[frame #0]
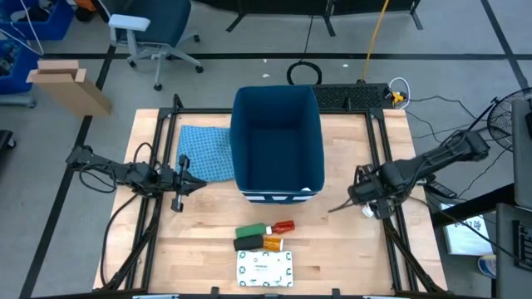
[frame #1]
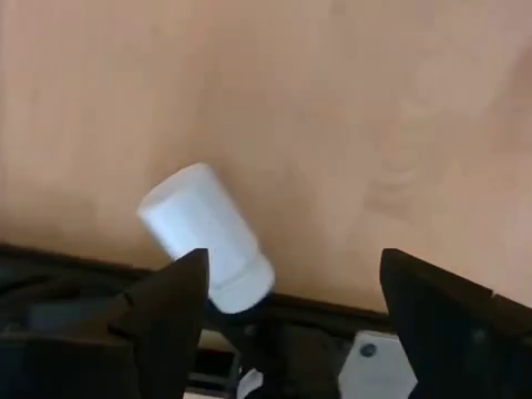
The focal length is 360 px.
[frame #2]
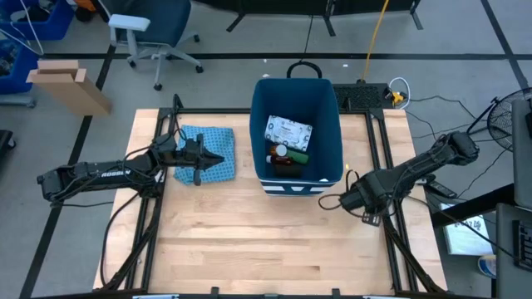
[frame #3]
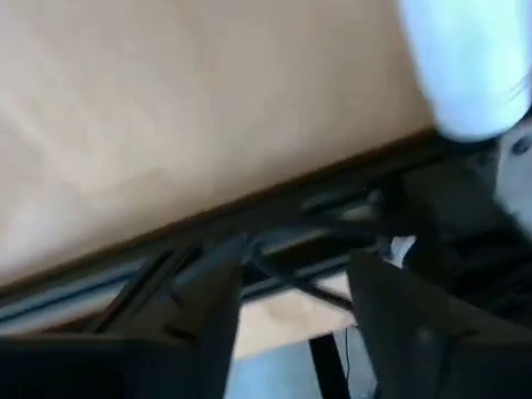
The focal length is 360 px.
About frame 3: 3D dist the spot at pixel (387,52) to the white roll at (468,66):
3.5 centimetres
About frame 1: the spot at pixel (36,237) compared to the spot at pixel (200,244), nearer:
The spot at pixel (200,244)
